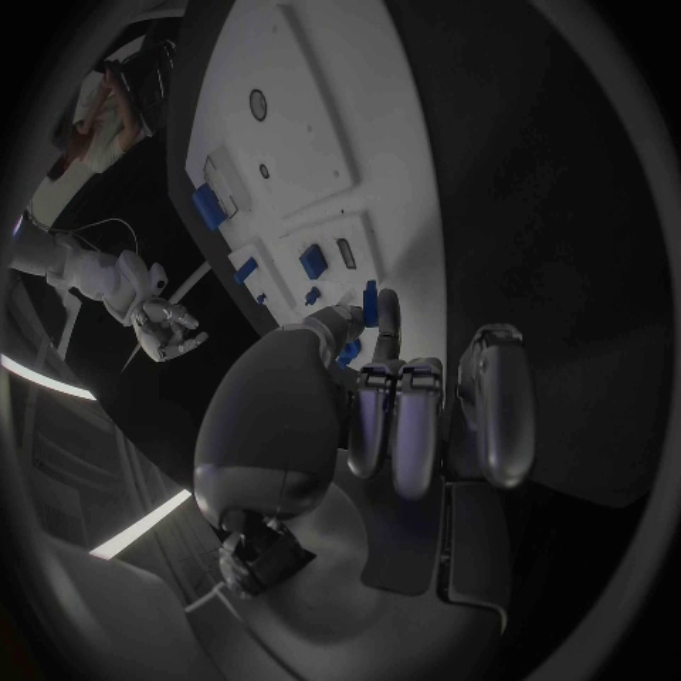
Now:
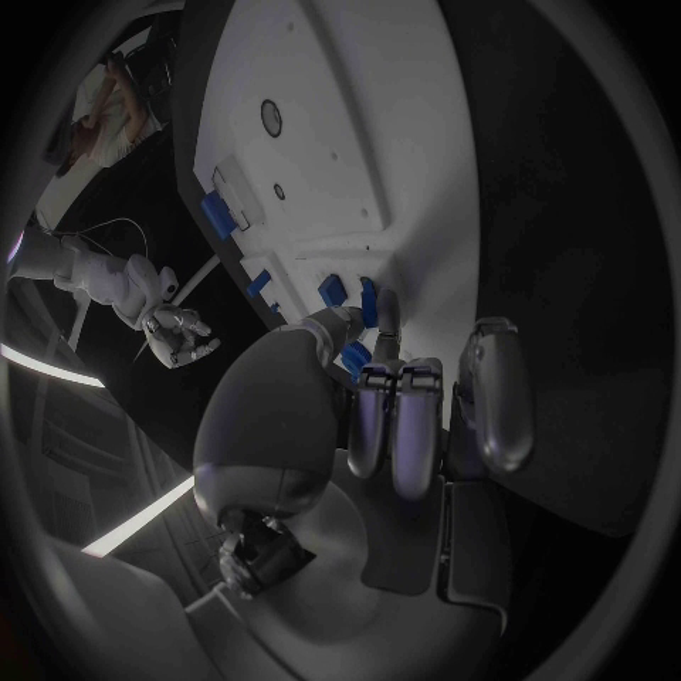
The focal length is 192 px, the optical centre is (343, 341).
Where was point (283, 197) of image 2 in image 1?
[267, 176]
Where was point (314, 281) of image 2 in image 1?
[296, 256]
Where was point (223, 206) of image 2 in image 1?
[212, 198]
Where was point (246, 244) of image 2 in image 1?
[233, 237]
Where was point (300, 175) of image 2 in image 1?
[282, 151]
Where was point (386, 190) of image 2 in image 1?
[354, 153]
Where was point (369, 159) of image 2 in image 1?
[338, 127]
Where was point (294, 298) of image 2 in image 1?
[279, 283]
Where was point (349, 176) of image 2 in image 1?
[323, 144]
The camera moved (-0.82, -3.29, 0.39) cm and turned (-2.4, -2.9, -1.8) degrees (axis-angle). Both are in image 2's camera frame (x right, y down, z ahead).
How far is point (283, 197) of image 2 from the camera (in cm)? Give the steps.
Match in image 1: (267, 176)
Lens distortion: too large to triangulate
Depth ≈ 13.4 cm
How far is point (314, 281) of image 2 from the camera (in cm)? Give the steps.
Match in image 1: (296, 256)
Lens distortion: too large to triangulate
Depth ≈ 18.9 cm
